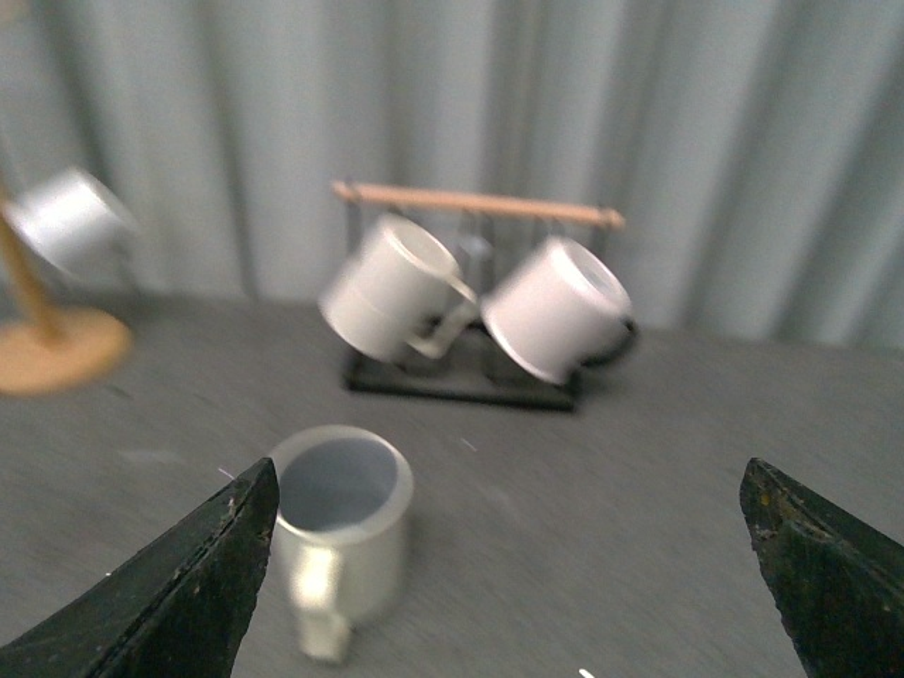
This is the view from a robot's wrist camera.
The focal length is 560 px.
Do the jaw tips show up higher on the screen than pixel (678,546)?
yes
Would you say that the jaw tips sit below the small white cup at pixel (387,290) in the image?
yes
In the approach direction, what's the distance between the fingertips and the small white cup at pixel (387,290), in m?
approx. 0.34 meters
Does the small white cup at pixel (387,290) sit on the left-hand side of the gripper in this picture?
yes
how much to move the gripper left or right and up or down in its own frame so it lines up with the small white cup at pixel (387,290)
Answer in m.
left: 0.06 meters, then down: 0.12 meters
